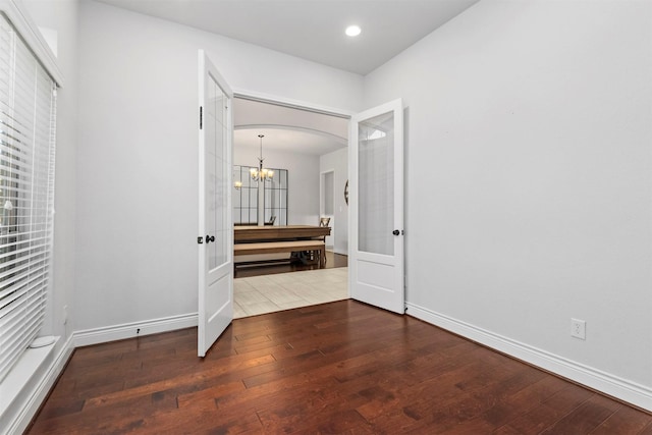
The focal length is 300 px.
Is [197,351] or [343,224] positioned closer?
[197,351]

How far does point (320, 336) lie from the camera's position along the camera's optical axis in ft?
8.39

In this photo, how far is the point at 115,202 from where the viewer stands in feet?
8.17

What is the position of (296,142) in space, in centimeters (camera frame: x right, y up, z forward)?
(-76, 197, 782)

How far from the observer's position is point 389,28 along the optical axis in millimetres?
2820

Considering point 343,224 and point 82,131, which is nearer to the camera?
point 82,131

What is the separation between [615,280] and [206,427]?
7.79 ft

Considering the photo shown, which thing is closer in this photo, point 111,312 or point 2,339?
point 2,339

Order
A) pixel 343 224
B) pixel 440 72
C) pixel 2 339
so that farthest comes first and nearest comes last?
pixel 343 224 > pixel 440 72 > pixel 2 339

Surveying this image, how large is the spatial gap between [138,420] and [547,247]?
2.65 metres

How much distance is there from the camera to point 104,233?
2.46m

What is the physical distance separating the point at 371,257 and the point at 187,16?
2926 millimetres

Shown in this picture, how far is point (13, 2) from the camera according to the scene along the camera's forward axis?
1313 millimetres

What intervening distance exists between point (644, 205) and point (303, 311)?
9.03 feet

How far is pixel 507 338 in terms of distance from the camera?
2275 millimetres

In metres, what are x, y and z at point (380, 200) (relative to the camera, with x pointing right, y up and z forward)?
(0.62, 0.20, 3.42)

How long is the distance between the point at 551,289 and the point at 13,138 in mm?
3258

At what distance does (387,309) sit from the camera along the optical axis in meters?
3.24

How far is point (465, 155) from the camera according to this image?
2.61m

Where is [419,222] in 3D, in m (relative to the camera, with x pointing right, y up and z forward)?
(0.95, -0.05, 3.04)

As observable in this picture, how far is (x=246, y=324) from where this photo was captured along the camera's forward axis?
9.29ft

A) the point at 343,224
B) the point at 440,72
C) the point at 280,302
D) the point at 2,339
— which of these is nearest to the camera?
the point at 2,339

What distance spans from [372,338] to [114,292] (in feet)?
7.15
